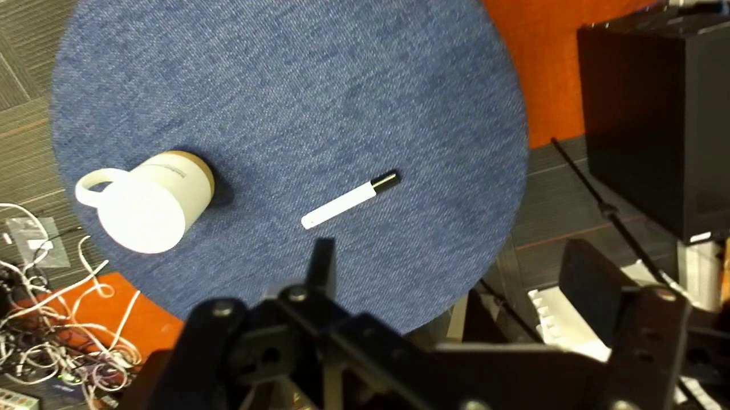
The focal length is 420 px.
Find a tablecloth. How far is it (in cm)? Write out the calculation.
Position in the image: (319, 102)
Opposite edges: (60, 166), (527, 166)
Size in the image = 527 − 60 = 467 px
Actual size ≈ 59.2 cm
Distance from the camera = focal length × actual size / size in the image = 420 × 59.2 / 467 = 53.2 cm
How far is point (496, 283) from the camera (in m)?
1.61
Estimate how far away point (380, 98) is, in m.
0.49
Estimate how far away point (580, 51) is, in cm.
123.7
